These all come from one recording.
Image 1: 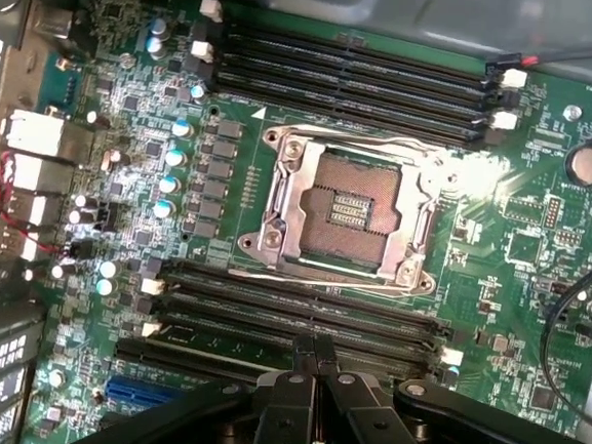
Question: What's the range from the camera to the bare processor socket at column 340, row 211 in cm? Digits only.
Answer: 20.6

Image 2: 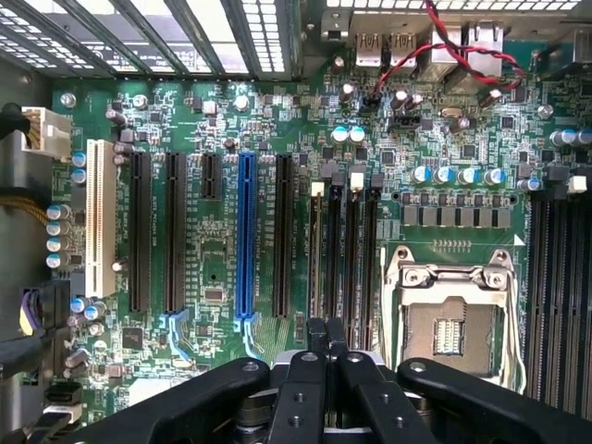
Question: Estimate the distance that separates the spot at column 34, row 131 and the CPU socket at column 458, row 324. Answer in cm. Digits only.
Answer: 24.5

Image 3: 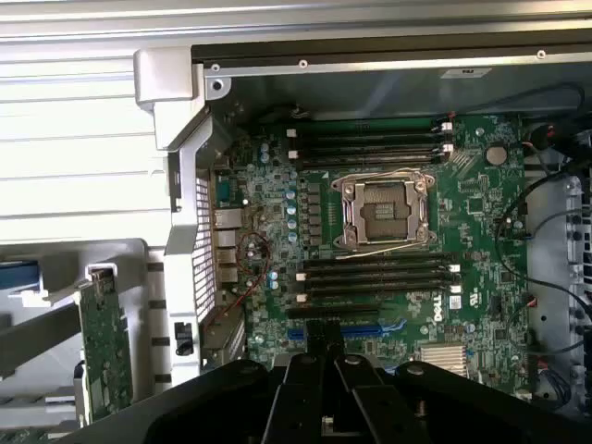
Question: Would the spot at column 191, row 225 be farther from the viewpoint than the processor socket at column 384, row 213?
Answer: No

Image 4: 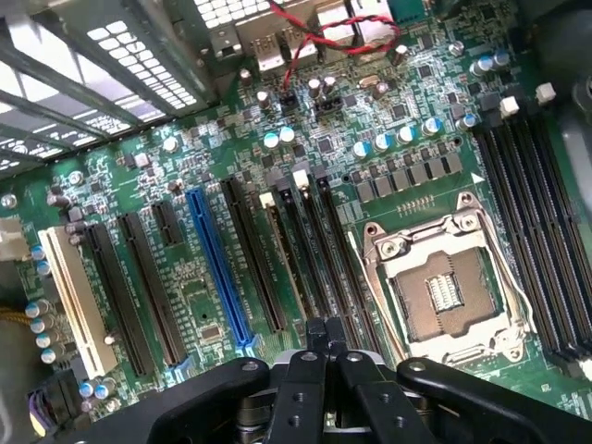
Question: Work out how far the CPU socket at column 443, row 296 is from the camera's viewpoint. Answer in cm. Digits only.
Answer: 20.6

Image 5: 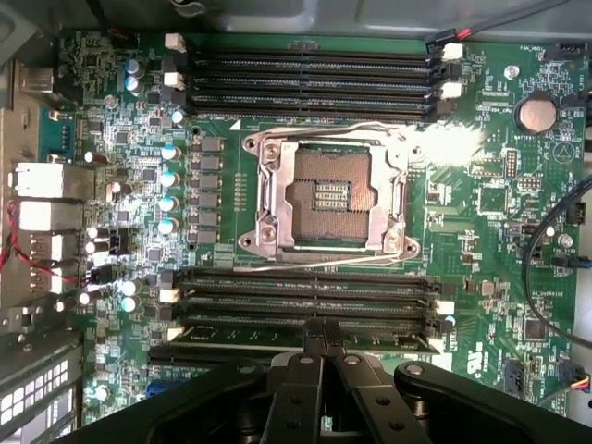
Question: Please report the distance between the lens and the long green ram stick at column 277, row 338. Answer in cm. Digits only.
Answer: 20.2

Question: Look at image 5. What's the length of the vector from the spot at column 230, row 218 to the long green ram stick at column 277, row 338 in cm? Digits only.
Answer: 7.3

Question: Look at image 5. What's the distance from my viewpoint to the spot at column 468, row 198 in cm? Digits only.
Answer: 20.4

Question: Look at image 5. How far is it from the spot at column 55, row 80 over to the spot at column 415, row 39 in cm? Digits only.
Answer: 19.3

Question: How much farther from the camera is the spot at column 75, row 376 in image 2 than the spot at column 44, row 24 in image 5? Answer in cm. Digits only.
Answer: 4.2

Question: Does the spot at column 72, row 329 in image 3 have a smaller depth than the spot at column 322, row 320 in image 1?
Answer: No

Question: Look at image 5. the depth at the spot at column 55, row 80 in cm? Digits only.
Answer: 18.6

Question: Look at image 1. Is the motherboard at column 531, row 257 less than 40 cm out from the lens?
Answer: Yes

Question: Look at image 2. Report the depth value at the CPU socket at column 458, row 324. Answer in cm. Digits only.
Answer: 20.5

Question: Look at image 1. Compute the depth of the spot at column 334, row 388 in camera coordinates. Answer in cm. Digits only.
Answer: 10.7

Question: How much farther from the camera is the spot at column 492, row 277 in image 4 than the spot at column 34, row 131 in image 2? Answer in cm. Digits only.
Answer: 2.7

